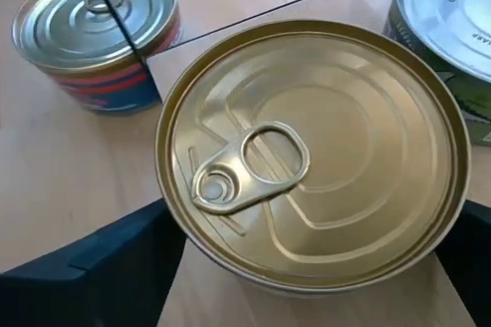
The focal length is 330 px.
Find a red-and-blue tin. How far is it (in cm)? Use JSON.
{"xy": [95, 37], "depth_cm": 15.9}
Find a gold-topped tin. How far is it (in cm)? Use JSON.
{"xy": [314, 153], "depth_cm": 8.7}
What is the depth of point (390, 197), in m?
0.082
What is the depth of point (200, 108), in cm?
9.3
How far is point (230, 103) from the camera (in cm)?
9.4
